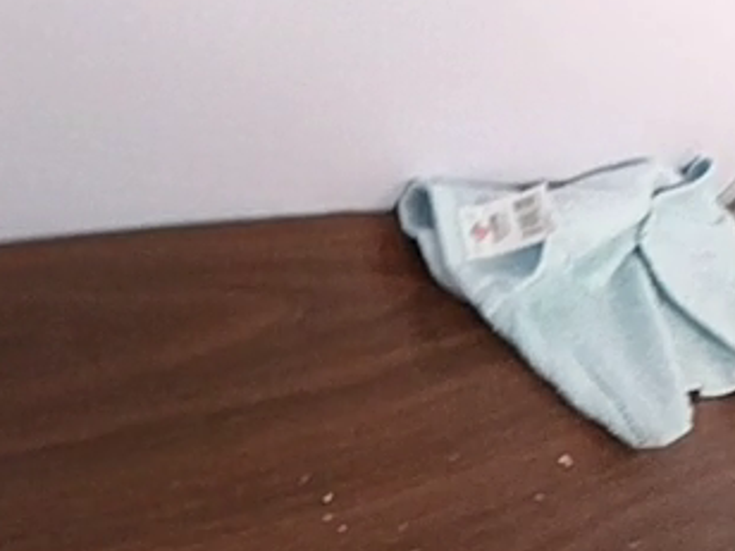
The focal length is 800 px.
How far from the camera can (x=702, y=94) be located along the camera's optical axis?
20.02 inches

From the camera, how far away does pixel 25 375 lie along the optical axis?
0.890ft

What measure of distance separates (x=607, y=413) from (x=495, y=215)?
0.381ft

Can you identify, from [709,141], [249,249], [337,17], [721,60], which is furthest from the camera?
[709,141]

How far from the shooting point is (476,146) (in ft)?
1.420

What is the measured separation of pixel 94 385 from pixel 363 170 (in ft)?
0.592

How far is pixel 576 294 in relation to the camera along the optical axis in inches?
17.57

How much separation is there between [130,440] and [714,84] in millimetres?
436

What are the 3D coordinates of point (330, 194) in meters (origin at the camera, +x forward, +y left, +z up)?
(0.404, 0.018, 0.041)

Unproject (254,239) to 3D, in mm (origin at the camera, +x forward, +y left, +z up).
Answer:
(374, 53, 17)

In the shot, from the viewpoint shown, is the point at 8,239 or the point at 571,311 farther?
the point at 571,311

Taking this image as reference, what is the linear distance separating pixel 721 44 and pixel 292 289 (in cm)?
31.8

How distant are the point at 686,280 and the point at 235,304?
0.321 metres

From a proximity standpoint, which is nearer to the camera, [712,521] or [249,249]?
[249,249]

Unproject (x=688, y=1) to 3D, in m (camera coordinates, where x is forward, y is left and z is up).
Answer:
(0.413, -0.180, 0.157)

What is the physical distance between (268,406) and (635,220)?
28.0 cm

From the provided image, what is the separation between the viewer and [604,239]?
45.4 cm

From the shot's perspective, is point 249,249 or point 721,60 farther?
point 721,60

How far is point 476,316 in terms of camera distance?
0.413 meters

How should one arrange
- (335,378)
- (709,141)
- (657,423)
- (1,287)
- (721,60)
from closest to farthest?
(1,287), (335,378), (657,423), (721,60), (709,141)

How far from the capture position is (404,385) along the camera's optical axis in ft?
1.170

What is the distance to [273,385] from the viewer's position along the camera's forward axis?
32.2cm

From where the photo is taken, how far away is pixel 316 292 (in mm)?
369
